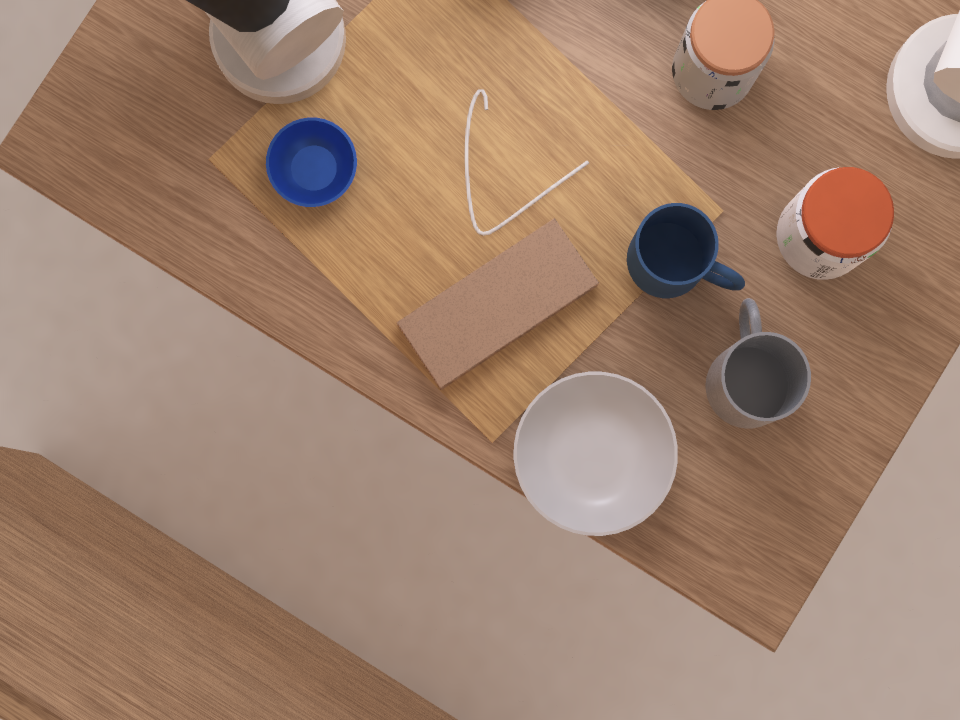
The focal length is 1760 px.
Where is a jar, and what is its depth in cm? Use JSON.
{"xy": [835, 223], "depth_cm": 155.3}
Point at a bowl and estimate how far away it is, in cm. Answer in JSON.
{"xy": [595, 453], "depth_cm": 165.4}
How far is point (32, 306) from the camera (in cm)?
255.7
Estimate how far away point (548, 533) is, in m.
2.529
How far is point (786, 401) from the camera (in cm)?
164.6
